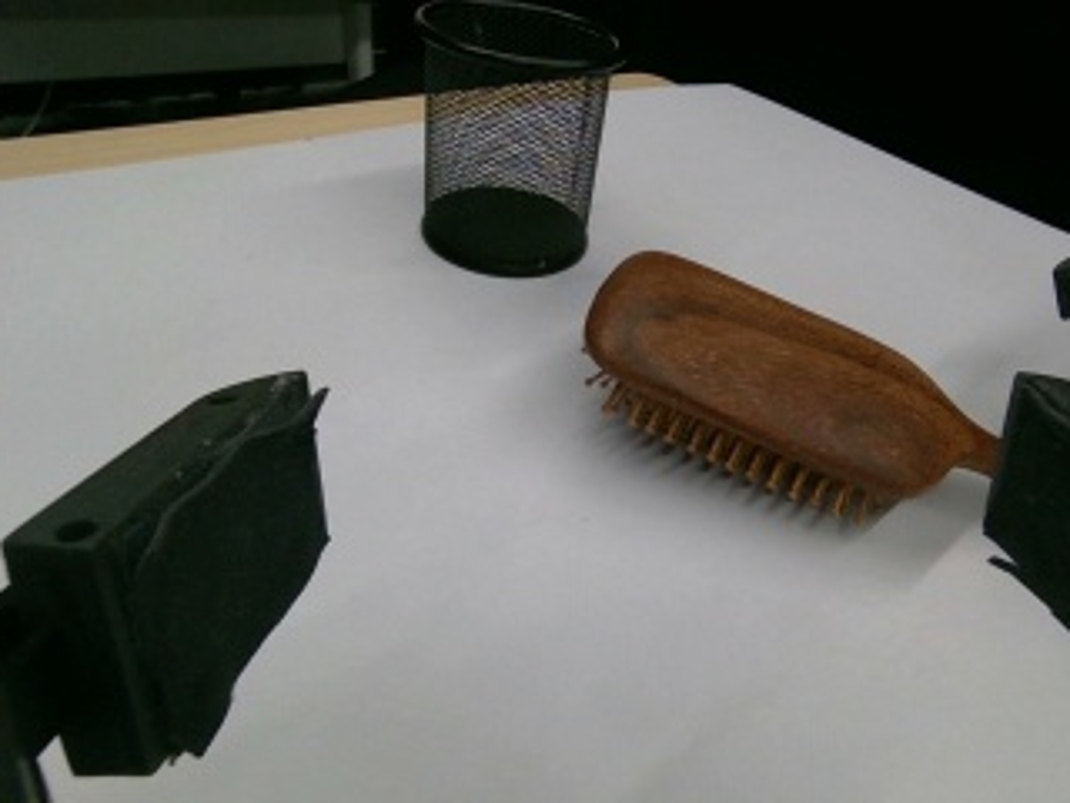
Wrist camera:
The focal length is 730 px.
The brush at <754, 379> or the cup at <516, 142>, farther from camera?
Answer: the cup
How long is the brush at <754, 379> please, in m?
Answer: 0.130m
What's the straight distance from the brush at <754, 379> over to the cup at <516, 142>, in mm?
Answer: 148mm
